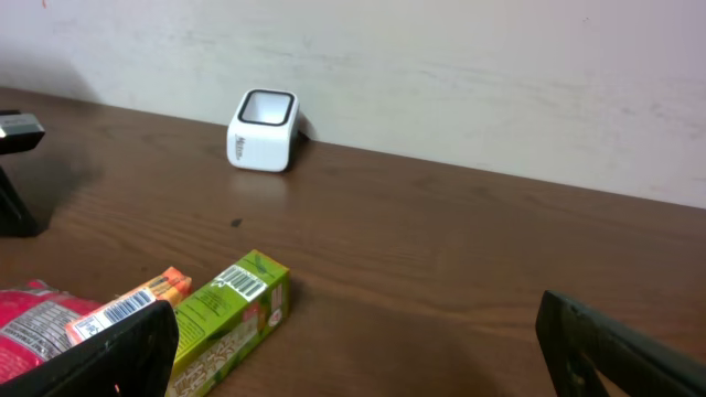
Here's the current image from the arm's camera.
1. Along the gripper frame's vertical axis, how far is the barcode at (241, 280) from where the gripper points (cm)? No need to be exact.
9 centimetres down
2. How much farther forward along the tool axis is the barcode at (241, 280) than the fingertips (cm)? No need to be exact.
13 centimetres
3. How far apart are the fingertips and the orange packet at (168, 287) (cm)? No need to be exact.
19 centimetres
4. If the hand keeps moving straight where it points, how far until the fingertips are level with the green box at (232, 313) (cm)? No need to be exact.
10 centimetres
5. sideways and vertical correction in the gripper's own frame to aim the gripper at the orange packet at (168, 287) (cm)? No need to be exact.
12 centimetres to the left and 9 centimetres down
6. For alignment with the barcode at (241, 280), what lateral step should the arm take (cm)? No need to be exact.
8 centimetres to the left
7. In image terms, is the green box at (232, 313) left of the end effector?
yes
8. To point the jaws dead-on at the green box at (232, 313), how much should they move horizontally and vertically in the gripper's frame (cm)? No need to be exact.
8 centimetres to the left and 9 centimetres down
